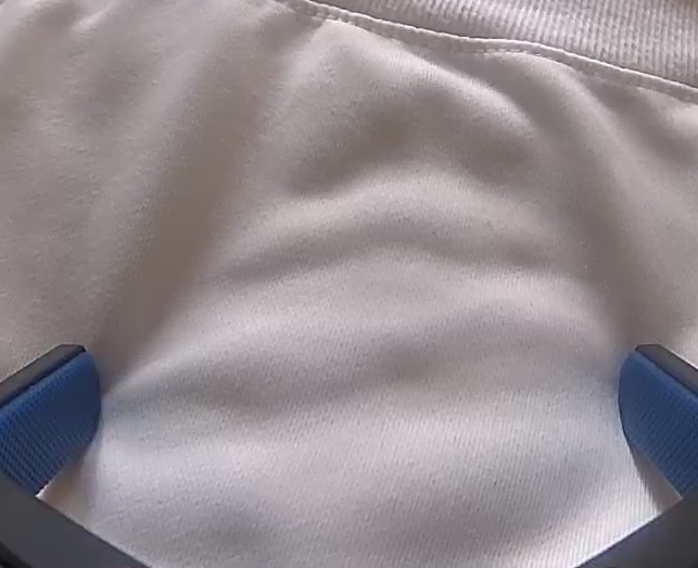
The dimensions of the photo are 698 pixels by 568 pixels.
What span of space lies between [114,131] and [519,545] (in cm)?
11.1

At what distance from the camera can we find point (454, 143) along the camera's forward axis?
0.527ft

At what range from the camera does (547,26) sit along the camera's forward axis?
0.178m

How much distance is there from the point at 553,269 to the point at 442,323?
24 millimetres

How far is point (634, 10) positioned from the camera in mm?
182

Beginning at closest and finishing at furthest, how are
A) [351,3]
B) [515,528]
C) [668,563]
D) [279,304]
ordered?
[668,563] → [515,528] → [279,304] → [351,3]

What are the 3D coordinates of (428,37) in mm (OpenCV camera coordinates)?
(18, -55, 175)

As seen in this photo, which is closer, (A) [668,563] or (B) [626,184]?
(A) [668,563]

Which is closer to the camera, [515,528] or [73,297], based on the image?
[515,528]

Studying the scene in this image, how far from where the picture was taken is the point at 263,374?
0.137 m

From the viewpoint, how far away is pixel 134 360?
13.9cm

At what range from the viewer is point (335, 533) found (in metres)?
0.123

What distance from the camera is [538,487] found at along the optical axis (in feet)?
0.416

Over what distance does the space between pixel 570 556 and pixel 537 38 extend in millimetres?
114

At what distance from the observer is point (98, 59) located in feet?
0.560

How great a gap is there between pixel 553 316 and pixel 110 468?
81 mm

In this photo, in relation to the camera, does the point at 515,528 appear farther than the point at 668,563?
Yes

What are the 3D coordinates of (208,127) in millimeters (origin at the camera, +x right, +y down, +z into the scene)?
(-29, -31, 162)

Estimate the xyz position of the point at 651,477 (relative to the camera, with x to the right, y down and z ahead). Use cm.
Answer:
(5.0, 3.3, 12.8)

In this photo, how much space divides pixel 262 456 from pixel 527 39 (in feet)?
0.357

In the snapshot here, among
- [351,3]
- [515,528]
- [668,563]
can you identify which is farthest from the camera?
[351,3]

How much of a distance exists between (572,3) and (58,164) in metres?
0.124

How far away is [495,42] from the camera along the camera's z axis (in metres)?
0.174
